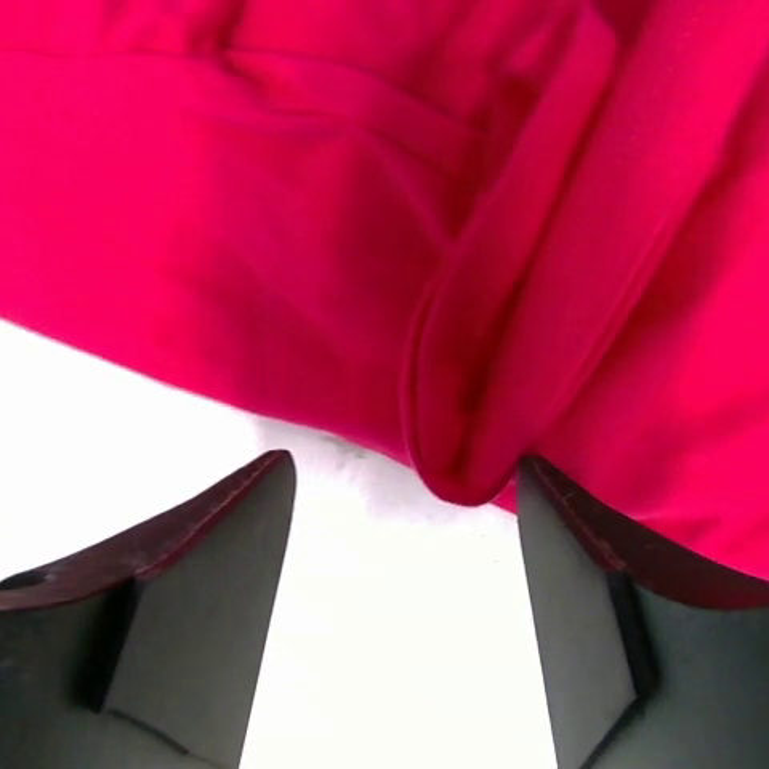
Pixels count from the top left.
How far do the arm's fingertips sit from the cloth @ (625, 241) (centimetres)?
7.3 centimetres

